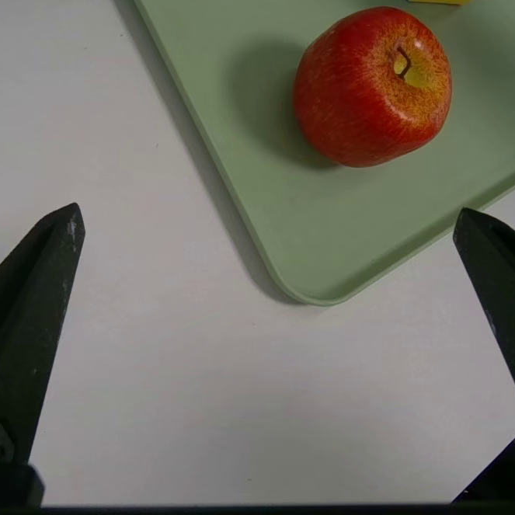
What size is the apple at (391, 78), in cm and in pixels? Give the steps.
Physical span: about 8.0 cm
Edge pixels: (297, 117), (446, 56)
Span in the image = sqrt((446 - 297)^2 + (117 - 56)^2) = 161 px
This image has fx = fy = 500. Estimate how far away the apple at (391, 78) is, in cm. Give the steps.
Depth = focal length * physical span / span in the image = 500 * 8.0 / 161 = 24.8 cm
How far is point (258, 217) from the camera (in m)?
0.27
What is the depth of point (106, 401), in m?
0.23
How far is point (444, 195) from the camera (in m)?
0.33
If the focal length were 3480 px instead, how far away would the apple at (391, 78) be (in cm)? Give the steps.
Depth = focal length * physical span / span in the image = 3480 * 8.0 / 161 = 172.9 cm
